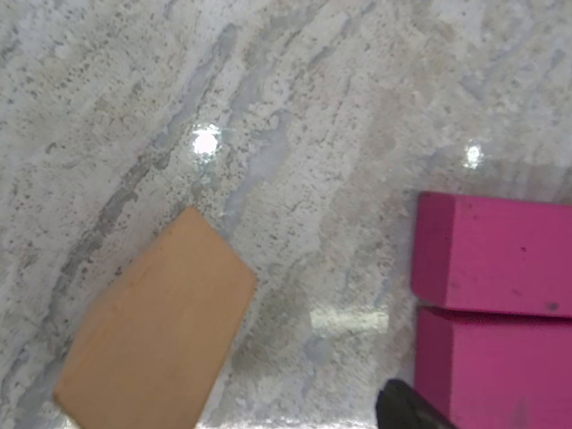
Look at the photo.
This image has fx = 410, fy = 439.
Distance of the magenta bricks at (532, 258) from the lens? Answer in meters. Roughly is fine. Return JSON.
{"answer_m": 0.13}
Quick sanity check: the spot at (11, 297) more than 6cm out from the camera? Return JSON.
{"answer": true}
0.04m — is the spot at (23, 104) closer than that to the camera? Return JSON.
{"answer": false}
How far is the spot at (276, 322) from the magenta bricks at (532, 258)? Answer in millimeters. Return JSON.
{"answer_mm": 70}
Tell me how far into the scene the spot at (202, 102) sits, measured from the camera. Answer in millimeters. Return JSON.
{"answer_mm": 111}
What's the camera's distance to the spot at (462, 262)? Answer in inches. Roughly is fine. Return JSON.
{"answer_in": 5}
